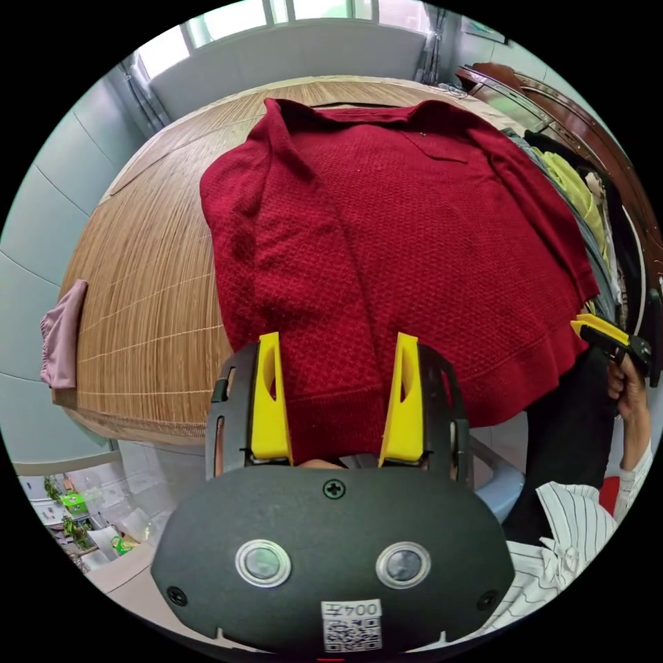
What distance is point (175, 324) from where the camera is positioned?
0.192 metres

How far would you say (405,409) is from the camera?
2.98 inches

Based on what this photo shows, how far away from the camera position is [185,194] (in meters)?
0.247

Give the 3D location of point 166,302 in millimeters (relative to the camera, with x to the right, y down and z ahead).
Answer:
(-222, -46, 198)

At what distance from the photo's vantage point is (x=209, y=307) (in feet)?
0.647

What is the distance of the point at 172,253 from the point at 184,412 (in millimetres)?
227

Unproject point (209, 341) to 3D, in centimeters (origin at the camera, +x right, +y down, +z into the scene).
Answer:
(-13.7, 0.5, 18.9)

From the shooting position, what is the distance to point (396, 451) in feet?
0.204

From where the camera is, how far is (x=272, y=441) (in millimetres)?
65

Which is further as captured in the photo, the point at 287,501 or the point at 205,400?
the point at 205,400

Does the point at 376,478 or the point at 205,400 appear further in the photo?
the point at 205,400

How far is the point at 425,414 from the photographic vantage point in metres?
0.074

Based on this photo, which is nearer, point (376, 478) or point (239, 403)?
point (376, 478)

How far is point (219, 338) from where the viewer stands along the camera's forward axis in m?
0.190

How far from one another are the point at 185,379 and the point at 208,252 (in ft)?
0.538

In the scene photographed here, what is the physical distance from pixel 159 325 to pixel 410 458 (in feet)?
0.963

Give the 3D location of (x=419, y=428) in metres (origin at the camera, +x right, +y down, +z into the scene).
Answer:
(0.035, 0.037, 0.069)

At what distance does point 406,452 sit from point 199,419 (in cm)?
20.9

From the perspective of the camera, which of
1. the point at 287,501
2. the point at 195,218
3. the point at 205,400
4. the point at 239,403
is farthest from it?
the point at 195,218

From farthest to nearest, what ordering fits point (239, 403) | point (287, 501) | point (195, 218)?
point (195, 218) → point (239, 403) → point (287, 501)

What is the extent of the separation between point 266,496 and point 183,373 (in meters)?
0.205

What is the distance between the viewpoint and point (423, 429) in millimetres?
68

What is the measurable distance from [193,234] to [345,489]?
1.110 ft
